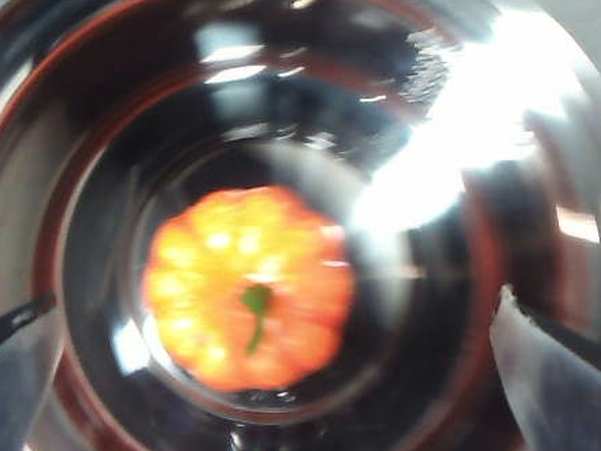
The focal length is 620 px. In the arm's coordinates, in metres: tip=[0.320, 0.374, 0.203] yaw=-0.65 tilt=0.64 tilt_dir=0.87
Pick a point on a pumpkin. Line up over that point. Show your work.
Pumpkin: at (248, 288)
Spot straight below the gripper: (265, 328)
Error right in the picture ≈ -0.007 m
Error up in the picture ≈ 0.014 m
Picture right, in the arm's axes = (cos(yaw), sin(yaw)) = (cos(-0.65), sin(-0.65)) = (0.796, -0.605)
Picture up, in the arm's axes = (-sin(yaw), cos(yaw)) = (0.605, 0.796)
Move = error right * picture right + error up * picture up = -0.007 * (0.796, -0.605) + 0.014 * (0.605, 0.796) = (0.003, 0.015) m
Goal = tip + move = (0.320, 0.374) + (0.003, 0.015) = (0.323, 0.389) m
Length of the move = sqrt(0.003^2 + 0.015^2) = 0.015 m
Lined up already (within 0.02 m)? 0.015 < 0.02, so yes
